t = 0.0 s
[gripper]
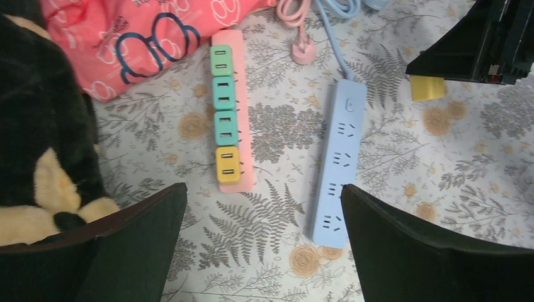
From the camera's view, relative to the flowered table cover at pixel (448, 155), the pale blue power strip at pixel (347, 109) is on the left.
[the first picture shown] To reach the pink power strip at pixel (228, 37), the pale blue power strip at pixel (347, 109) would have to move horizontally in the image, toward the left.
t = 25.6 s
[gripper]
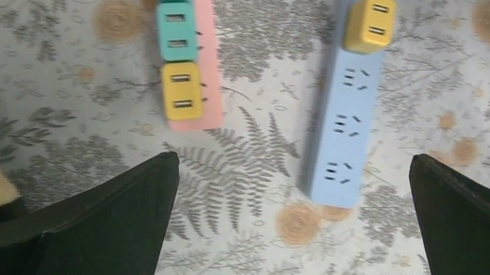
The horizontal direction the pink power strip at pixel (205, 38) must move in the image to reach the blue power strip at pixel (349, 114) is right.
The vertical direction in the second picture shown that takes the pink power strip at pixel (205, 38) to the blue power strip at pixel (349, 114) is down.
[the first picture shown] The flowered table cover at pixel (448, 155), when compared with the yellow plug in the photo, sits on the right.
